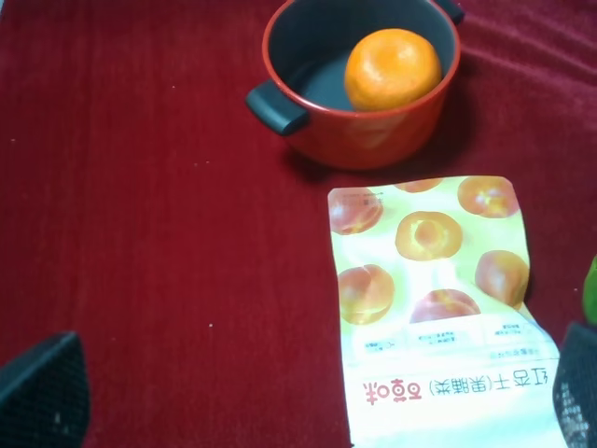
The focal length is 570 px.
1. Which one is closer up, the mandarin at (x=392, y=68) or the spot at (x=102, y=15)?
The mandarin at (x=392, y=68)
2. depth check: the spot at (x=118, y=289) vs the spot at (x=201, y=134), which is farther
The spot at (x=201, y=134)
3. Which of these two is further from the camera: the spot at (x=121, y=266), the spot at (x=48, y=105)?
The spot at (x=48, y=105)
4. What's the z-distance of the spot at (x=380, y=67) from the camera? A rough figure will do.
Roughly 42 cm
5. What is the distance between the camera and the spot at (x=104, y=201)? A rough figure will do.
Roughly 44 cm
